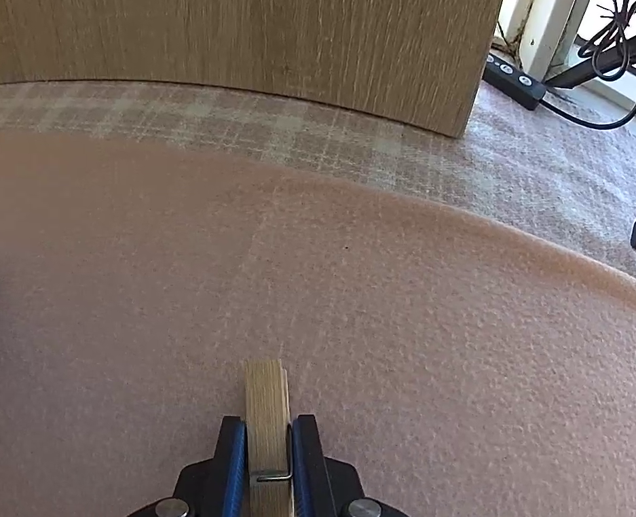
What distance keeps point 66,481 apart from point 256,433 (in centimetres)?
7.0

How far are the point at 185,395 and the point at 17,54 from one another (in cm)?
26.6

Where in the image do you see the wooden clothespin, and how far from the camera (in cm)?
(267,448), 10.8 cm

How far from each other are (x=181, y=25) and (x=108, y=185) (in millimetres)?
95

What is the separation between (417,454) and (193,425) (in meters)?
0.073

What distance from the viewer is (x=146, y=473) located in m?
0.111

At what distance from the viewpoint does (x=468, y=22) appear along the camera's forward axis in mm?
157

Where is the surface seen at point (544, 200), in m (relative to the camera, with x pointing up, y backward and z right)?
(0.032, -0.186, 0.113)

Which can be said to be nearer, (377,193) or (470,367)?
(470,367)

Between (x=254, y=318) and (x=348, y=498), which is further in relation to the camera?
(x=254, y=318)

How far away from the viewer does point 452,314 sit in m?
0.147

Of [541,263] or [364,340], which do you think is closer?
[364,340]

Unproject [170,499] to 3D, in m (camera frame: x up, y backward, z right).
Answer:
(-0.048, -0.070, -0.029)

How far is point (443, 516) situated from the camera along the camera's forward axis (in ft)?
0.358

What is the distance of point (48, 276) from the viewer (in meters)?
0.147

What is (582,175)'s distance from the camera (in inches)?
7.94

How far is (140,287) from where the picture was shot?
14.6cm

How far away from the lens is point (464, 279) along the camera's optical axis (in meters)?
0.156
